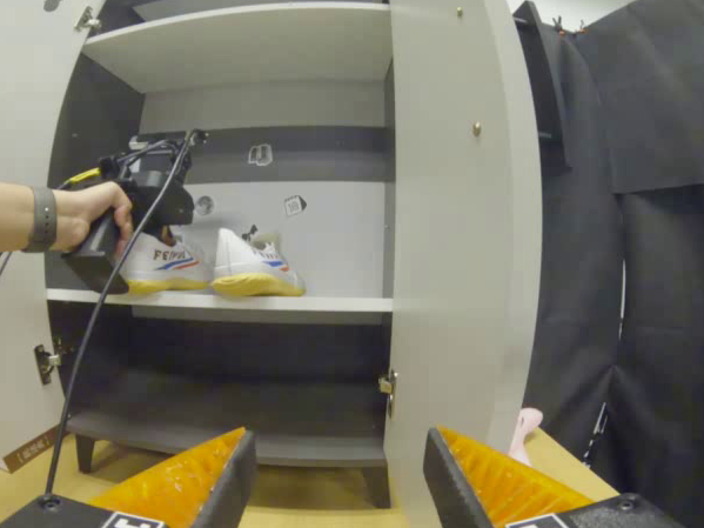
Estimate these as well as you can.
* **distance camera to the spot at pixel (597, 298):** 903 mm.
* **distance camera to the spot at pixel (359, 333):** 655 mm.
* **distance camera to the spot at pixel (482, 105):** 176 mm.
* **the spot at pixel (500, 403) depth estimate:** 151 mm.
